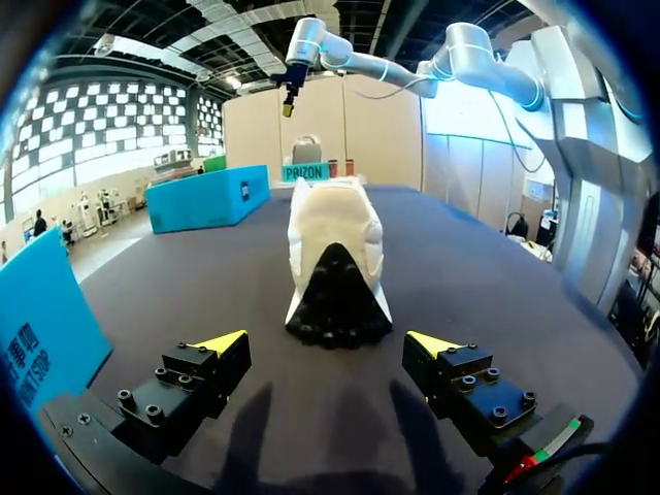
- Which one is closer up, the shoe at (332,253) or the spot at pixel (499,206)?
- the shoe at (332,253)
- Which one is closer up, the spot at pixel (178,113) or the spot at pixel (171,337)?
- the spot at pixel (171,337)
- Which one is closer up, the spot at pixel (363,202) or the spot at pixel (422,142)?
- the spot at pixel (363,202)
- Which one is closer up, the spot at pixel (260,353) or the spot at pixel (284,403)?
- the spot at pixel (284,403)
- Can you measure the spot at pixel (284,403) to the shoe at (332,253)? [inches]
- approximately 4.2 inches
